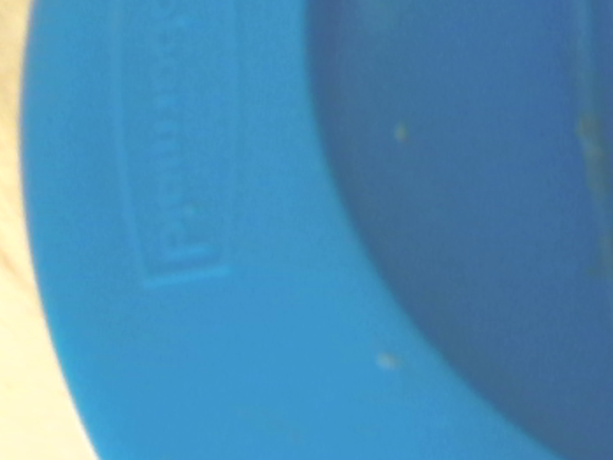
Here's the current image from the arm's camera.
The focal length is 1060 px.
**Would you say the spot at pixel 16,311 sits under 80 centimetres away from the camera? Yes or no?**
Yes

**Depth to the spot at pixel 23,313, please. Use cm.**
The camera is separated from the spot at pixel 23,313 by 33 centimetres.

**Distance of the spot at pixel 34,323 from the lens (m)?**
From where the picture was taken, the spot at pixel 34,323 is about 0.34 metres away.

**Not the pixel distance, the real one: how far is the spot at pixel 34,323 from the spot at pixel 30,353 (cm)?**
distance from the spot at pixel 34,323 to the spot at pixel 30,353 is roughly 1 centimetre

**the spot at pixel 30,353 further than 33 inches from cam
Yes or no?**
No

